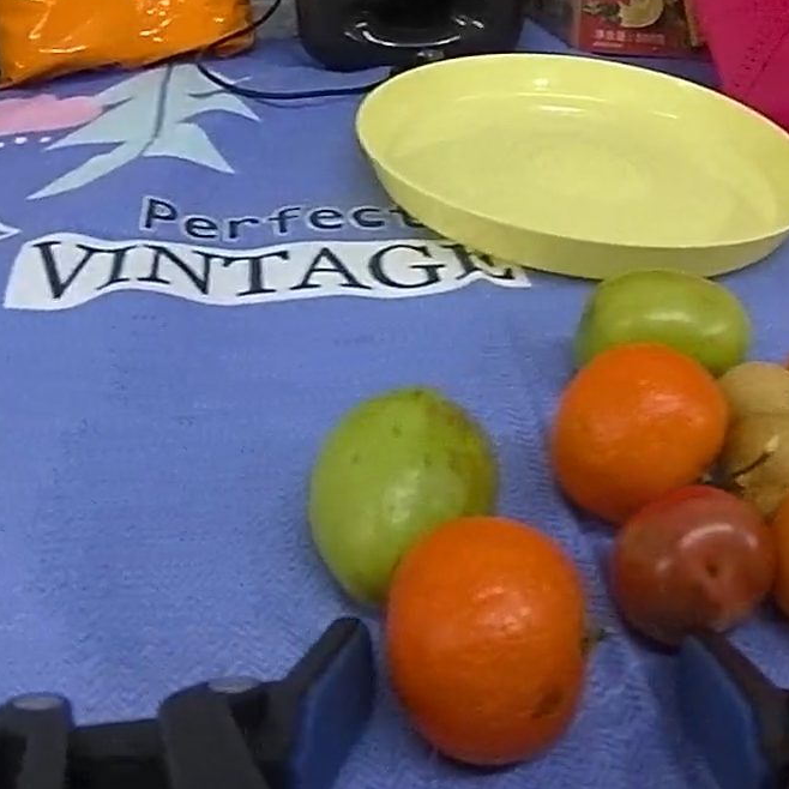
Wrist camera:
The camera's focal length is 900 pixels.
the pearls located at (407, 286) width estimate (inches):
can't see any pearls
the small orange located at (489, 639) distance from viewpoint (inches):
5.2
